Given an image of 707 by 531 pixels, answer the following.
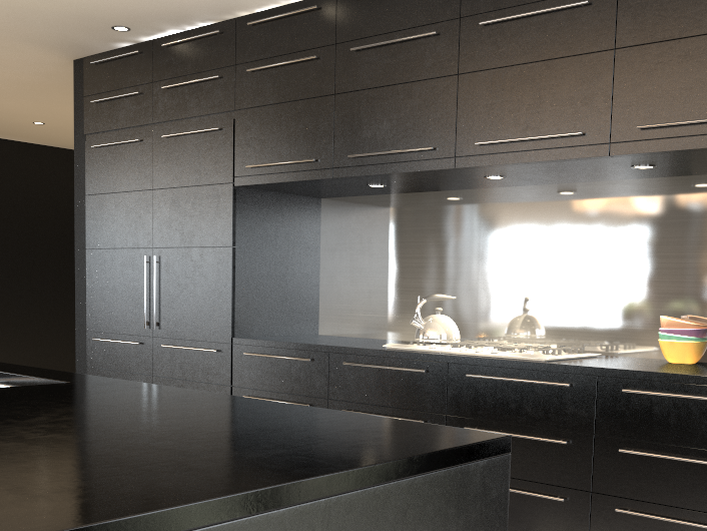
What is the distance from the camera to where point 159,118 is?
531cm

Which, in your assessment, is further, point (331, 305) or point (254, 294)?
point (331, 305)

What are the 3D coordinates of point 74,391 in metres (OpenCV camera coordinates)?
(-0.63, 0.28, 1.98)

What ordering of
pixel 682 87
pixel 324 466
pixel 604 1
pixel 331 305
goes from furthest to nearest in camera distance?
pixel 331 305
pixel 604 1
pixel 682 87
pixel 324 466

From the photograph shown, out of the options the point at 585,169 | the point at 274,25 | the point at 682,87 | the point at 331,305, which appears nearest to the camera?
the point at 682,87

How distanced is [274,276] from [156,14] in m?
1.51

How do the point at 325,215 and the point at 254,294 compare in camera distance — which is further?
the point at 325,215

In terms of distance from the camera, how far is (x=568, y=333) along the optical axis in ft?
14.1

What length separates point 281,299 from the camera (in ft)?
16.9

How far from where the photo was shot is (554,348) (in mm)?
4141

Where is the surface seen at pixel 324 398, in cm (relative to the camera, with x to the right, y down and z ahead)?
(-14, 67, 441)

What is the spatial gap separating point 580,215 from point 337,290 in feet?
5.22

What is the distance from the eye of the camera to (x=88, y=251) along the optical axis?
18.9 ft

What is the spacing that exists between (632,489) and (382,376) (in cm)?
130

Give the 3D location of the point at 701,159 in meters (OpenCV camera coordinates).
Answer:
(1.35, -0.41, 3.50)

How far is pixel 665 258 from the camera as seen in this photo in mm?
3998

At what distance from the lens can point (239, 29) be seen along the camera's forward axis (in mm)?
4874

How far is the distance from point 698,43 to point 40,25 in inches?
142

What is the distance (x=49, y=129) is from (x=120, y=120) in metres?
3.42

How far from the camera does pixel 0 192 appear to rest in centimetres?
918

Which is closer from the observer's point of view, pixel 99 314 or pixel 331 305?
pixel 331 305

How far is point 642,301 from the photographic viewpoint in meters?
4.06

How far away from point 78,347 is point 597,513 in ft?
12.3
